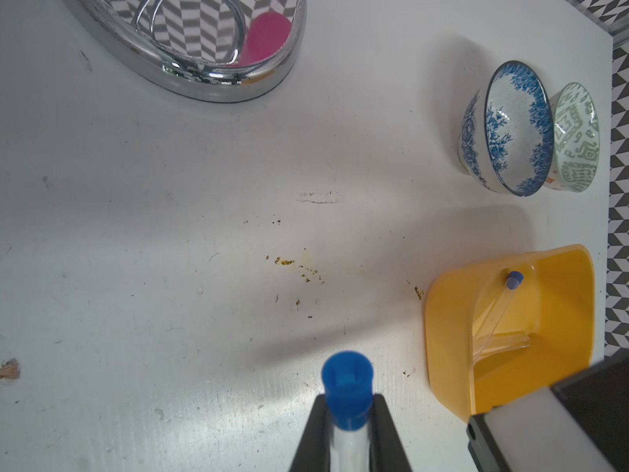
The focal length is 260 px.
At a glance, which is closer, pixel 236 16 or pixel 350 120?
pixel 236 16

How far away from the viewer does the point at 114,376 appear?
17.0 cm

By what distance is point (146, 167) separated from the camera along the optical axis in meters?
0.180

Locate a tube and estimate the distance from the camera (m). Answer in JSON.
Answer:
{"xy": [346, 445], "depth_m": 0.080}

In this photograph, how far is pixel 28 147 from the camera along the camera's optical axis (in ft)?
0.517

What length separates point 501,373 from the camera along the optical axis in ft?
0.990

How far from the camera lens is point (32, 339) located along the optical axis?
0.156 m

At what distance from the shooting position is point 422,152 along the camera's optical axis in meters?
0.283

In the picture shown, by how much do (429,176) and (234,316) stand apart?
0.781 feet

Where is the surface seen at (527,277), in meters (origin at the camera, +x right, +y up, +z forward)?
(0.297, -0.054, 0.349)

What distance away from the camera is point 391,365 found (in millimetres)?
262

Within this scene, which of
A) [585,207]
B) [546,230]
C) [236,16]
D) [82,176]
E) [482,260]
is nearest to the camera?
[82,176]

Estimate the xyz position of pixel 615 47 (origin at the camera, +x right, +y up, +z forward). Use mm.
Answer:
(601, 354, 505)

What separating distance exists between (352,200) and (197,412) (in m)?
0.198

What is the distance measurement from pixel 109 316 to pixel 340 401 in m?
0.163

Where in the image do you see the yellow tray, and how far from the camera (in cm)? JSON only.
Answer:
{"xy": [446, 327], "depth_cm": 23.9}

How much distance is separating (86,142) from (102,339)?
0.365 ft

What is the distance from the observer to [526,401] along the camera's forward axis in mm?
76
